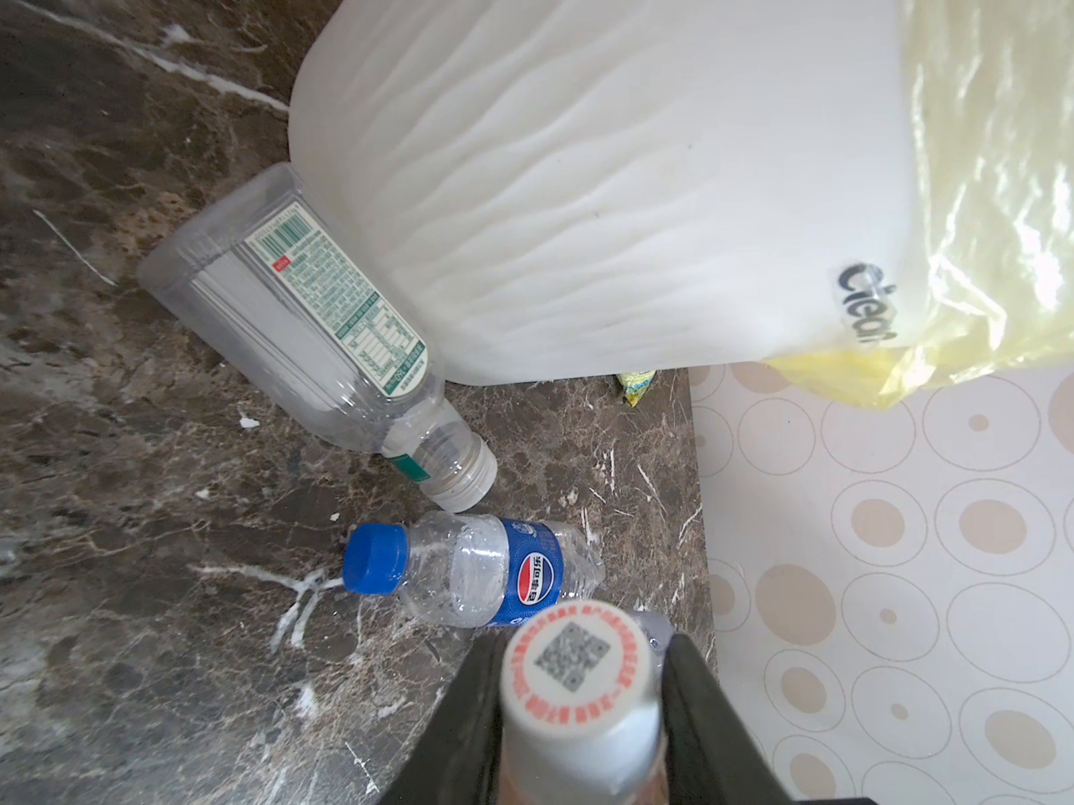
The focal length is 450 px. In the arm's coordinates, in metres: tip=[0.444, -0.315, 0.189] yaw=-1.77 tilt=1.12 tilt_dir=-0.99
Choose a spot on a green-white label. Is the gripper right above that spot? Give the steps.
Green-white label: pixel (293, 244)
Going straight down, the gripper lands at: (232, 588)
Error right in the picture ≈ -0.020 m, after correcting for the viewing angle (in raw pixels, the point is right of the landing spot)
Error up in the picture ≈ 0.117 m
Picture right, in the arm's axes = (cos(yaw), sin(yaw)) = (cos(-1.77), sin(-1.77)) = (-0.198, -0.980)
Picture up, in the arm's axes = (-sin(yaw), cos(yaw)) = (0.980, -0.198)
Move = error right × picture right + error up × picture up = -0.020 × (-0.198, -0.980) + 0.117 × (0.980, -0.198) = (0.119, -0.004) m
New position = tip + move = (0.444, -0.315) + (0.119, -0.004) = (0.563, -0.319) m
Length of the move = √(0.119² + (-0.004)²) = 0.119 m
Lined up (within 0.02 m)? 0.119 ≥ 0.02, so no
